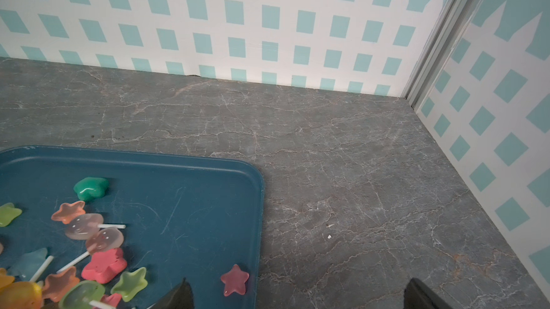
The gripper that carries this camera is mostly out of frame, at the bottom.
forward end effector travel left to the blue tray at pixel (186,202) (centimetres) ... 11.5
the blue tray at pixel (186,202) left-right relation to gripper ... left
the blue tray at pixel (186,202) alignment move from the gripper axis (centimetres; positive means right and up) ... (-11.1, -2.6)
